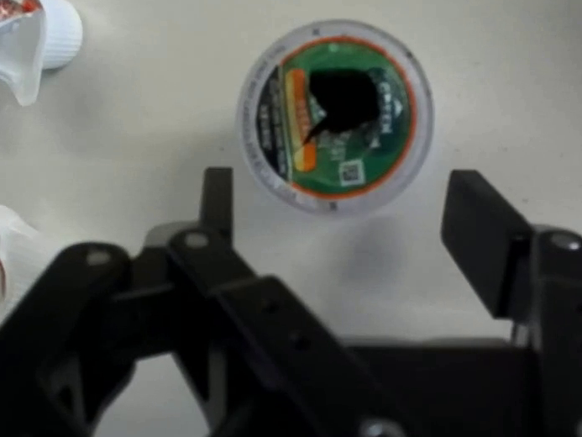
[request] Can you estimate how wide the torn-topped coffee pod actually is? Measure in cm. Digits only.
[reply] 4.8
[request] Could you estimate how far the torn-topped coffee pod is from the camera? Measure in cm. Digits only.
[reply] 15.0
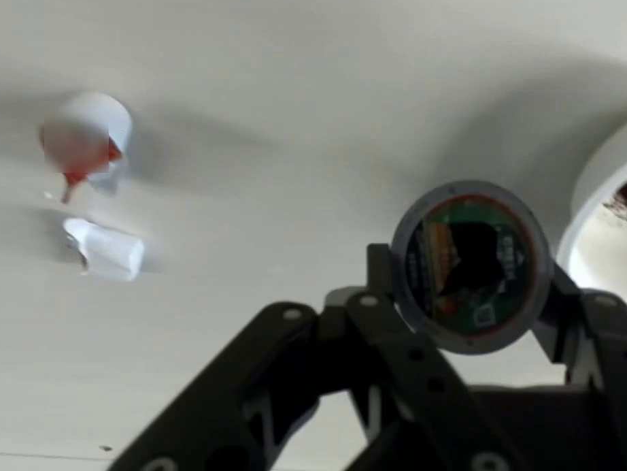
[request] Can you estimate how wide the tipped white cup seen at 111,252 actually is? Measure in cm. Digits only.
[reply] 2.8
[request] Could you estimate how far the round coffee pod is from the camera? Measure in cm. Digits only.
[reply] 14.5
